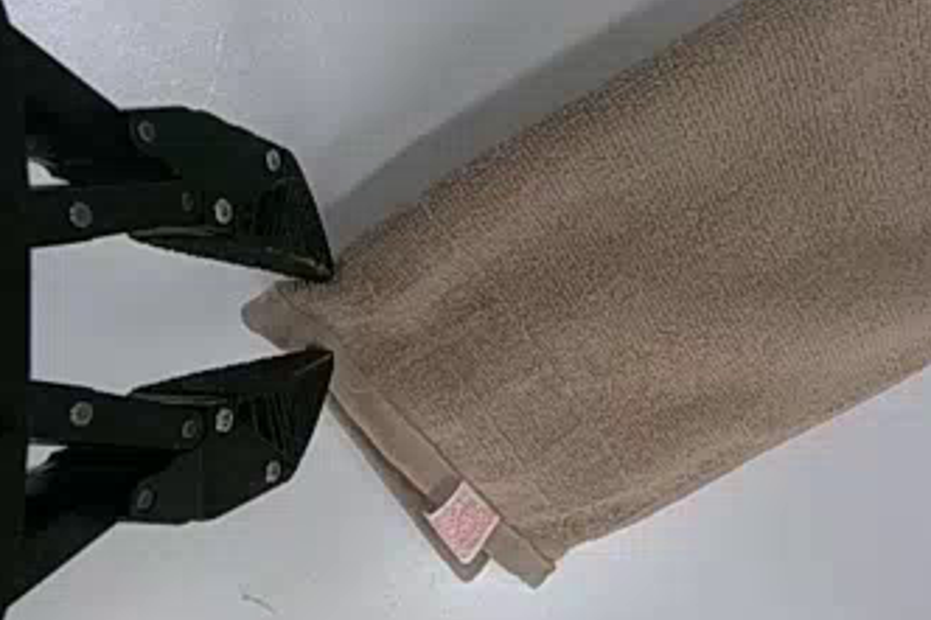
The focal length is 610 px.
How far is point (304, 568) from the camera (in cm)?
26.3
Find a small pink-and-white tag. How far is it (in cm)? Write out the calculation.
Position in the image: (461, 523)
Edges: (445, 542), (484, 502)
Size in the image = sqrt((484 - 445)^2 + (542 - 502)^2) = 56 px
Actual size ≈ 2.3 cm
Depth = focal length * actual size / size in the image = 610 * 2.3 / 56 = 25.1 cm
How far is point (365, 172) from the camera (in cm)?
19.8
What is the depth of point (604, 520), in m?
0.26
